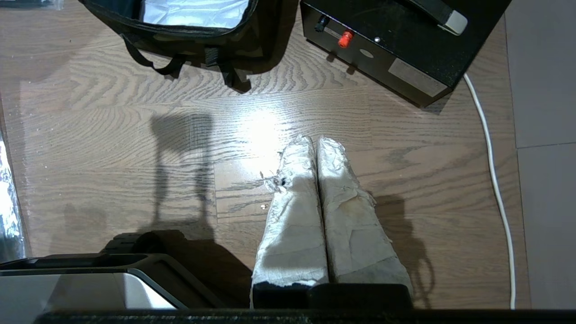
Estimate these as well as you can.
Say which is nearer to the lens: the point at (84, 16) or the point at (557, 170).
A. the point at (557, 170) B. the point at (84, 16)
A
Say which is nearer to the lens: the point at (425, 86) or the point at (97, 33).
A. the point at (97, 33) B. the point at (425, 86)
B
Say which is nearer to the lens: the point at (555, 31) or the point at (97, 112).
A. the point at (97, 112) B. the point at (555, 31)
B
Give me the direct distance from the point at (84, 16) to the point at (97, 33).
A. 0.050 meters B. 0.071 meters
A
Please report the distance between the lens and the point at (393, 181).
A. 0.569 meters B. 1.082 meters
A
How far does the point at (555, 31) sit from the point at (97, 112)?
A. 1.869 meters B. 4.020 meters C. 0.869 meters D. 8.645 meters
C
